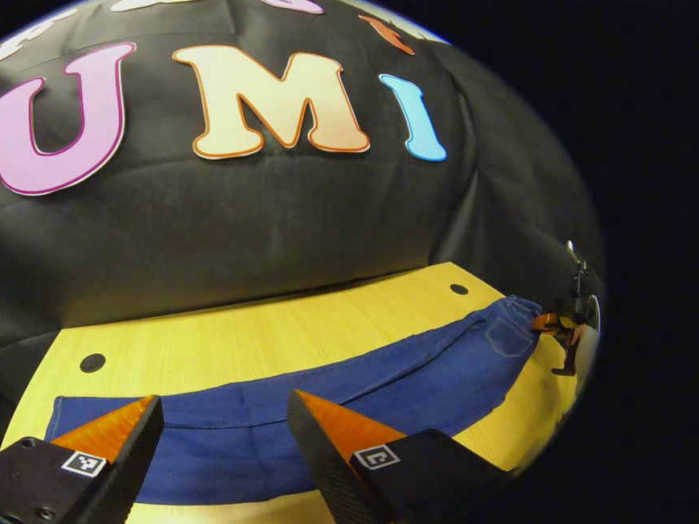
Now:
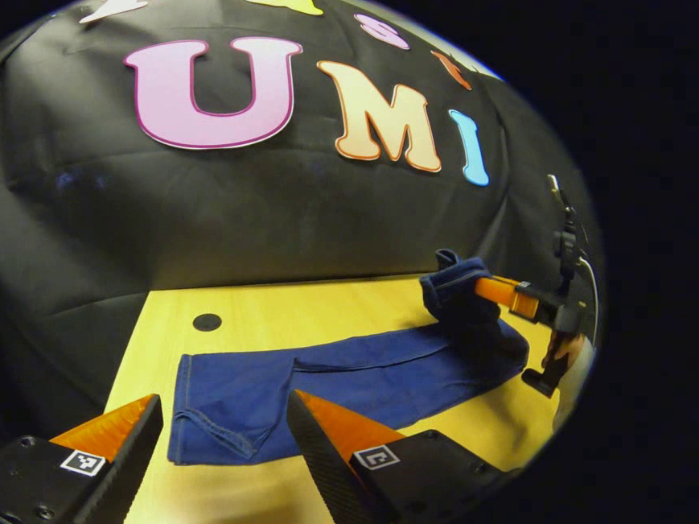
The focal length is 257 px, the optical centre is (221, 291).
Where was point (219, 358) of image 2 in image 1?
[88, 403]
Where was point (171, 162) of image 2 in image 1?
[30, 211]
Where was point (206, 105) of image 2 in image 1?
[45, 144]
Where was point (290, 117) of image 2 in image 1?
[123, 133]
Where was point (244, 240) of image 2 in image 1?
[118, 275]
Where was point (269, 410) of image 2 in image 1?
hidden
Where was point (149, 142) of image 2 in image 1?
[9, 194]
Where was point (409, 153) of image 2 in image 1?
[314, 133]
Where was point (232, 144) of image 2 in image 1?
[71, 181]
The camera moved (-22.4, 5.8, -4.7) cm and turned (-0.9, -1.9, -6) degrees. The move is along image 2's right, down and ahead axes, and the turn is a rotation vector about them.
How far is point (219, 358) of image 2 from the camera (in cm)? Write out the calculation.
Match in image 1: (88, 403)
Lens distortion: too large to triangulate
Depth by eye ≈ 40.2 cm
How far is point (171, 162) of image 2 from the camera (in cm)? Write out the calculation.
Match in image 1: (30, 211)
Lens distortion: too large to triangulate
Depth by eye ≈ 40.0 cm
